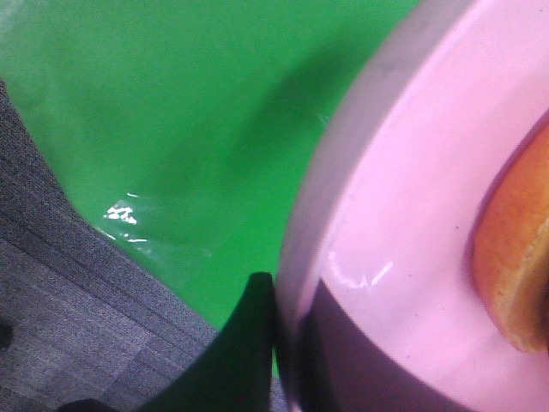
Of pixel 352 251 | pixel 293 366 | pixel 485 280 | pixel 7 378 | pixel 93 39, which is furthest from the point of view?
pixel 7 378

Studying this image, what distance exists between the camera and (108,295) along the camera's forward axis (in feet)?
2.986

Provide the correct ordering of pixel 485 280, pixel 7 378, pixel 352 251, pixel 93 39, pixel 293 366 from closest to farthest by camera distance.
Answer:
pixel 293 366
pixel 352 251
pixel 485 280
pixel 93 39
pixel 7 378

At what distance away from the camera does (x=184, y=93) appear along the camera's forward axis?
0.681 feet

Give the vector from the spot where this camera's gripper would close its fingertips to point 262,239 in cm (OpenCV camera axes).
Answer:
(-0.7, -0.3, 12.8)

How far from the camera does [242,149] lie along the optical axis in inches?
8.98

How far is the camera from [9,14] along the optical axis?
17.0 centimetres

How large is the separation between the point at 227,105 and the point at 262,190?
0.167 ft

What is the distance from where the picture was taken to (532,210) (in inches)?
5.42

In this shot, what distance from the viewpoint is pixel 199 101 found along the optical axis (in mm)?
211

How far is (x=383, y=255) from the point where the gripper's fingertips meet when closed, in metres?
0.038

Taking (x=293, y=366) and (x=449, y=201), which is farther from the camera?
(x=449, y=201)

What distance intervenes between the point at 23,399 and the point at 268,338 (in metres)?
1.083

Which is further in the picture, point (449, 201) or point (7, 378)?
point (7, 378)

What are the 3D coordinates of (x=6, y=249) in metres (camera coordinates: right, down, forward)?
(-0.500, 0.110, 0.808)

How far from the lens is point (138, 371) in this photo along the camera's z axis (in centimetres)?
100.7

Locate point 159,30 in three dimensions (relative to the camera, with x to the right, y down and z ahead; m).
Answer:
(-0.052, -0.072, 0.195)

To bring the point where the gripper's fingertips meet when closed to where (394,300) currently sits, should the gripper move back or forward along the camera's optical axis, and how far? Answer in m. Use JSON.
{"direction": "forward", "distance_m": 0.024}

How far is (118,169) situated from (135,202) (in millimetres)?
19

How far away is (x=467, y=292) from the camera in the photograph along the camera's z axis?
0.161m

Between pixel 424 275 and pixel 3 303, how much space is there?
0.920 metres

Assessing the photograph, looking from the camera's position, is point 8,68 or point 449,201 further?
point 8,68

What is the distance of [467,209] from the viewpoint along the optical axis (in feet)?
0.481

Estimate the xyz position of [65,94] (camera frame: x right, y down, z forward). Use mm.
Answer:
(-90, -41, 187)

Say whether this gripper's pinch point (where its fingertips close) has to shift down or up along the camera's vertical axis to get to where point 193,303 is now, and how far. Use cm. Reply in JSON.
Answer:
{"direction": "down", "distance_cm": 3.4}

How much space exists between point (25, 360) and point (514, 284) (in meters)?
1.022

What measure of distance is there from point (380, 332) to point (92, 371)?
100.0 cm
